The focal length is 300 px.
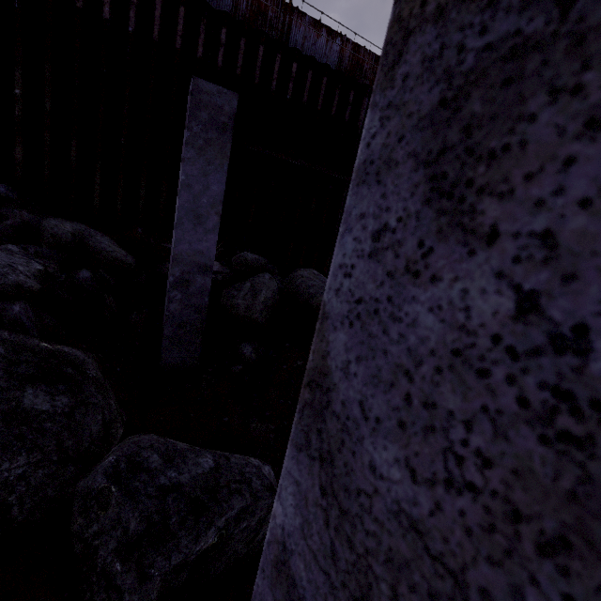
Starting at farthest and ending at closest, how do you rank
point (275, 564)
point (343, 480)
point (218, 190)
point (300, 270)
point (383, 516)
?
1. point (300, 270)
2. point (218, 190)
3. point (275, 564)
4. point (343, 480)
5. point (383, 516)

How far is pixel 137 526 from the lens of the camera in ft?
7.15

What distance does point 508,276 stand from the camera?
0.72 ft

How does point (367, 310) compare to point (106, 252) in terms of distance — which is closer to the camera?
point (367, 310)

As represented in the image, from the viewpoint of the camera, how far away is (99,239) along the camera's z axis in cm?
596

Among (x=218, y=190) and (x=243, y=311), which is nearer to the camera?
(x=218, y=190)

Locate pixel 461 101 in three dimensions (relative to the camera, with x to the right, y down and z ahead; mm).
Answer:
(144, -177, 268)

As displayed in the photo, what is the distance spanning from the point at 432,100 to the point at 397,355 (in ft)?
0.85

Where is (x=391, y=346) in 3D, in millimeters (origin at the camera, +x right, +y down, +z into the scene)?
(96, 48, 319)

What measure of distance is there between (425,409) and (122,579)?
2885 mm

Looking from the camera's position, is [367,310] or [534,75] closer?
[534,75]

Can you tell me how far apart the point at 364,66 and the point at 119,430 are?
563 inches

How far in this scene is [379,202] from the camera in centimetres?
36

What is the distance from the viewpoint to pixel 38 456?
8.23ft

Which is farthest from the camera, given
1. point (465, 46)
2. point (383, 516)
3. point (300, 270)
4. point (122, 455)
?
point (300, 270)

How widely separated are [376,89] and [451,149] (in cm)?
17

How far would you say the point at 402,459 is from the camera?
0.96ft

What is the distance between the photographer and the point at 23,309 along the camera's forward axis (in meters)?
3.80

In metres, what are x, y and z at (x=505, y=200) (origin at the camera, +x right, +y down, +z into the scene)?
(0.15, -0.08, 0.23)

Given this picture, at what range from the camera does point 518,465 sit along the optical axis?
0.67ft

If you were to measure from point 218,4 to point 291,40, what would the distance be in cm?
252

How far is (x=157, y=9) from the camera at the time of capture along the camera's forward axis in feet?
23.0

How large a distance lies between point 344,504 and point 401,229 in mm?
331
